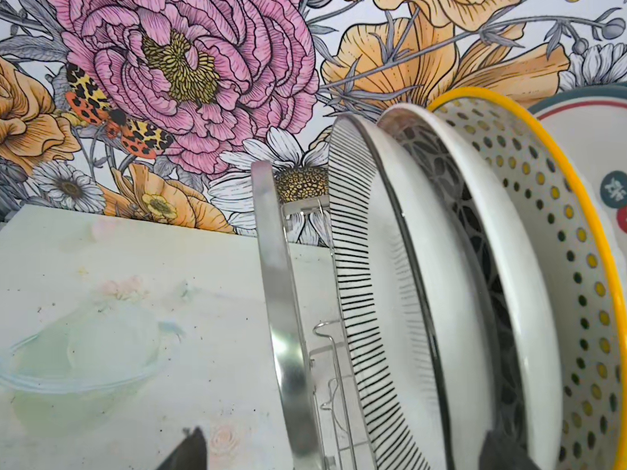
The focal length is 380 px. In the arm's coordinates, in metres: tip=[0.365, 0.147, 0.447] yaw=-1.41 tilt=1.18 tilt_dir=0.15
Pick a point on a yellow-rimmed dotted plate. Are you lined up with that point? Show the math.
Yellow-rimmed dotted plate: at (505, 135)
Spot straight below the gripper: below the image
Error right in the image ≈ 0.067 m
Error up in the image ≈ 0.105 m
Image right, in the arm's axes = (cos(yaw), sin(yaw)) = (cos(-1.41), sin(-1.41)) = (0.160, -0.987)
Image up, in the arm's axes = (-sin(yaw), cos(yaw)) = (0.987, 0.160)
Move = error right × image right + error up × image up = 0.067 × (0.160, -0.987) + 0.105 × (0.987, 0.160) = (0.114, -0.049) m
Target = tip + move = (0.365, 0.147) + (0.114, -0.049) = (0.479, 0.098) m
Distance to move = √(0.114² + (-0.049)²) = 0.124 m
Lined up (within 0.02 m)? 0.124 ≥ 0.02, so no
